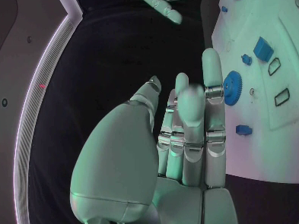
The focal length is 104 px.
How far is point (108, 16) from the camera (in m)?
0.933
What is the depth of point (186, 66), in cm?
62.3
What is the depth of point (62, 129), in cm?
68.9
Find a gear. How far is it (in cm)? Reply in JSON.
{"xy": [234, 86], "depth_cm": 16.5}
